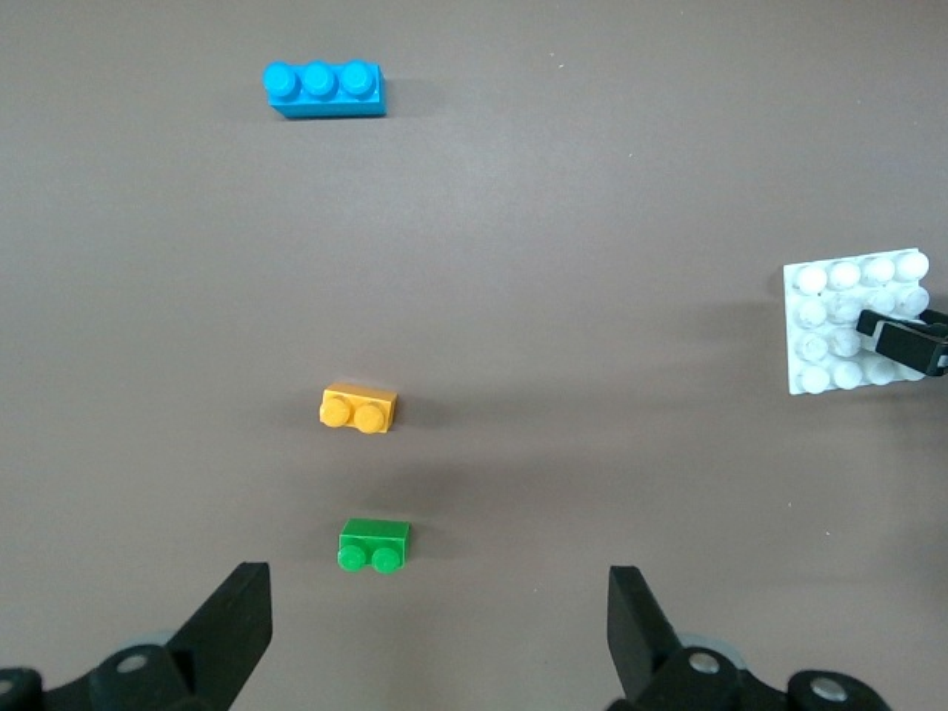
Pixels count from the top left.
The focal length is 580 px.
Q: With y pointing up, when moving the mouse from the yellow block @ [359, 409] to the green two-stud brick @ [375, 544], is the vertical offset positive or negative? Format: JSON
A: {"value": "negative"}
Q: Is 'go left' good advice for getting the gripper to the green two-stud brick @ [375, 544], judging by the camera view? Format: JSON
A: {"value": "yes"}
